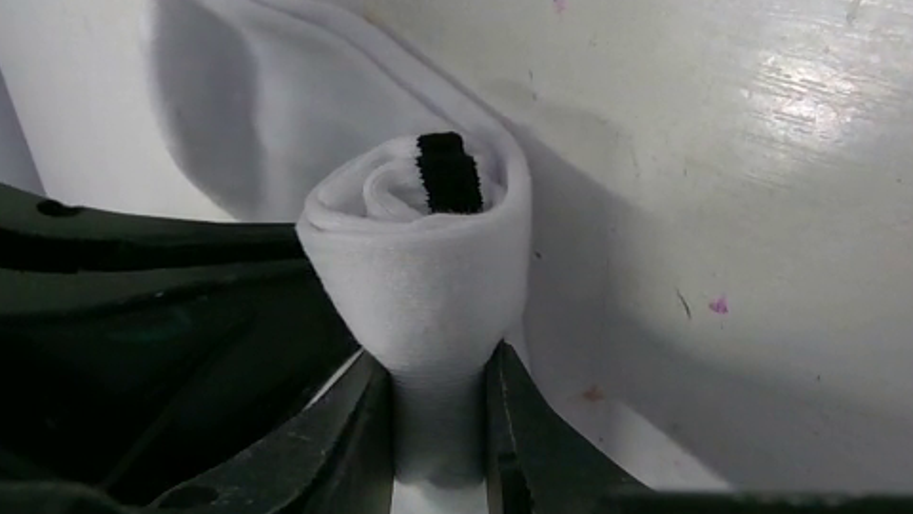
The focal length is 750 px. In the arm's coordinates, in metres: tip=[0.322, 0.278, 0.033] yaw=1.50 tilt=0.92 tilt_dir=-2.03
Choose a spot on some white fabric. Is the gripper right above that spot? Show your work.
White fabric: pixel (284, 88)
Spot straight below the gripper: (523, 316)
Error right in the picture ~ -0.071 m
Error up in the picture ~ 0.035 m
Picture right, in the arm's axes = (cos(yaw), sin(yaw)) = (cos(1.50), sin(1.50)) = (0.071, 0.997)
Picture up, in the arm's axes = (-sin(yaw), cos(yaw)) = (-0.997, 0.071)
Move = error right * picture right + error up * picture up = -0.071 * (0.071, 0.997) + 0.035 * (-0.997, 0.071) = (-0.040, -0.068) m
Target = tip + move = (0.322, 0.278) + (-0.040, -0.068) = (0.282, 0.210) m
Length of the move = sqrt((-0.040)**2 + (-0.068)**2) = 0.079 m
Lined up (within 0.02 m)? 0.079 >= 0.02, so no
